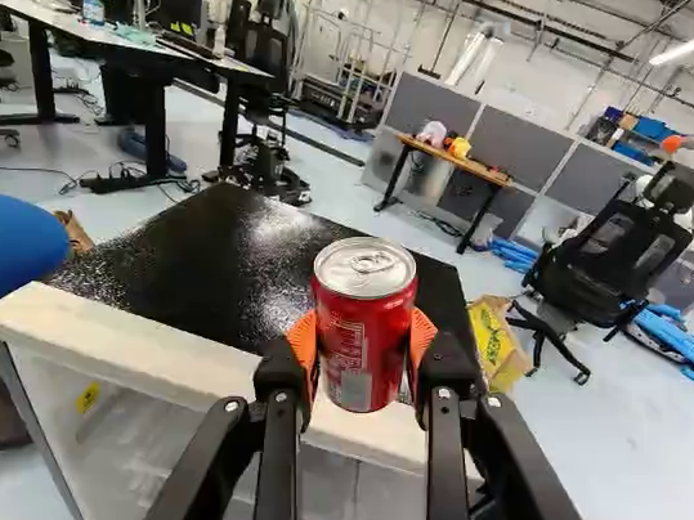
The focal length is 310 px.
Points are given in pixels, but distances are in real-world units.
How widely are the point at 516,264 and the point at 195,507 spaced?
308.3 cm

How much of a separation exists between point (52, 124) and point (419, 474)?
11.109ft

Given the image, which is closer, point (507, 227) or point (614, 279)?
point (614, 279)

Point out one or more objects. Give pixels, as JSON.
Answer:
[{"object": "red can", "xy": [363, 336]}]

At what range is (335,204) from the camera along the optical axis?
9.053ft

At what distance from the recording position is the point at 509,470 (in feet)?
0.316

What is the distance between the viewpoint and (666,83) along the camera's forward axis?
479.3 centimetres

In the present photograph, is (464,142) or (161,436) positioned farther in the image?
(464,142)

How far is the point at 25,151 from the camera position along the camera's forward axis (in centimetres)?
199.5

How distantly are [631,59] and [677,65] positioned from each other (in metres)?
0.679

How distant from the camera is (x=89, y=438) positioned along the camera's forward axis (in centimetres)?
38.7

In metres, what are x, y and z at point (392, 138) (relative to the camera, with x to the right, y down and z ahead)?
(0.467, -1.239, 3.165)

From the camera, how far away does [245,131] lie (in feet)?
11.662

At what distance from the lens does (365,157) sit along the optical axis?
4255 mm

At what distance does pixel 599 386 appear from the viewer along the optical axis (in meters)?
1.756

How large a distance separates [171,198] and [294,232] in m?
1.824

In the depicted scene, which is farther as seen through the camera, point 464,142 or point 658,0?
point 658,0

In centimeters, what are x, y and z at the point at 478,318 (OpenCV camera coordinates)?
(68.5, 30.4, 155.7)
